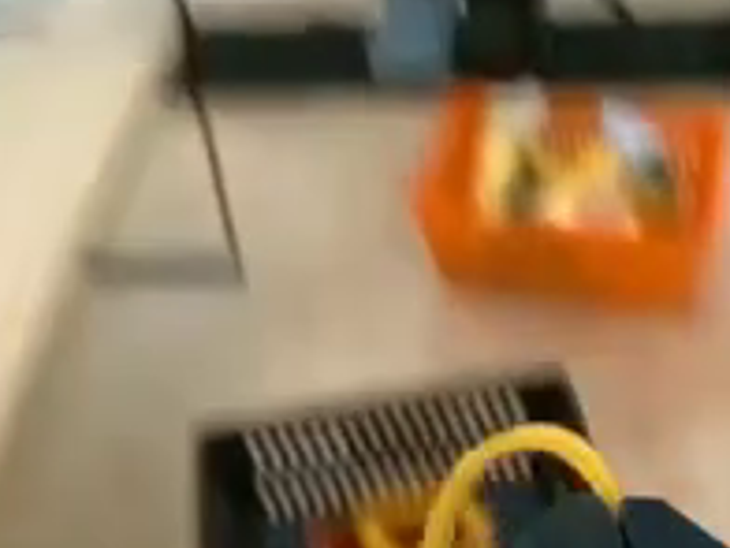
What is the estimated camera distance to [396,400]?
1.638 ft

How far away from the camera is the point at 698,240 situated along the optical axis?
21.92 inches

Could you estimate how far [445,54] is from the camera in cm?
78.4

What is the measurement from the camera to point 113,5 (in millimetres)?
604

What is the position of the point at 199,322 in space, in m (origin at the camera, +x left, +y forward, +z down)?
(0.084, 0.637, 0.026)

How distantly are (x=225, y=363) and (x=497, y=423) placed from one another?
16.5cm

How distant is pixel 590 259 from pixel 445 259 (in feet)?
0.24

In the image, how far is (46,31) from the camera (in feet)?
1.90

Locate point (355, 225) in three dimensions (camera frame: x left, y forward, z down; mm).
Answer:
(3, 687, -27)

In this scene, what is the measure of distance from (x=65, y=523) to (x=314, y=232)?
8.76 inches

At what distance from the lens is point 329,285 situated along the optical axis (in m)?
0.65

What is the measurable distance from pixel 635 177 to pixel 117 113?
0.842ft

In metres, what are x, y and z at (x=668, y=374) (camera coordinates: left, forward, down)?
(-0.147, 0.569, 0.049)

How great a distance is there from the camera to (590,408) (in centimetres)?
55.7

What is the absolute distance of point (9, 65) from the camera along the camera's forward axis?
559 millimetres

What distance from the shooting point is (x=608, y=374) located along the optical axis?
0.57 meters

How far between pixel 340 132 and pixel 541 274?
21.4 centimetres

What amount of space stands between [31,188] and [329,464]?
0.16 m
